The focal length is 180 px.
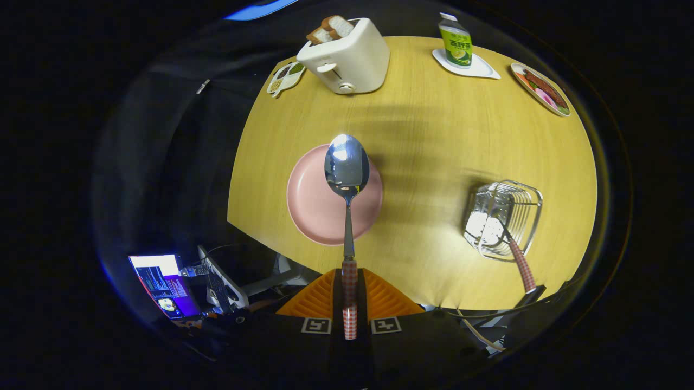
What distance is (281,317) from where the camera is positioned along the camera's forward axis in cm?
6.3

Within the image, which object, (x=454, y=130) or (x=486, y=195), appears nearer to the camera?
(x=486, y=195)

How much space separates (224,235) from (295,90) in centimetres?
98.2

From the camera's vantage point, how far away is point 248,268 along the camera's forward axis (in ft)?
3.471

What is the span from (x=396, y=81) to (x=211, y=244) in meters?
1.234

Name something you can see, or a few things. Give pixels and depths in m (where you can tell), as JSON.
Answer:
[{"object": "pink plate", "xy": [314, 208], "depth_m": 0.379}, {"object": "lit laptop screen", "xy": [162, 284]}, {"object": "green bottle", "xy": [455, 43]}, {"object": "wire cutlery holder", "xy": [504, 220]}, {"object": "white toaster", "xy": [347, 57]}, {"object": "fork", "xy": [519, 260]}]

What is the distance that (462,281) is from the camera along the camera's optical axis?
0.823 feet

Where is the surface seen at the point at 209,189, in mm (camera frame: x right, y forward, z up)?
(-778, 743, 81)

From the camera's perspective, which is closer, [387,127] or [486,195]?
[486,195]

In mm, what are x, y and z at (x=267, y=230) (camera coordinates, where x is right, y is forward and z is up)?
(-244, 467, -94)

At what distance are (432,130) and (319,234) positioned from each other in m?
0.326

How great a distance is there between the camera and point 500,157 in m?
0.219

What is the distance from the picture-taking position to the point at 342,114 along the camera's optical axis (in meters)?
0.358

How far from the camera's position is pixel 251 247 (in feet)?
3.489

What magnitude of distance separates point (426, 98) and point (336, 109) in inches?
8.13

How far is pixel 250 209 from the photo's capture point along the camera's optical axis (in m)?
0.504

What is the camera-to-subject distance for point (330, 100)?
374 millimetres

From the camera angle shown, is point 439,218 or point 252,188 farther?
point 252,188
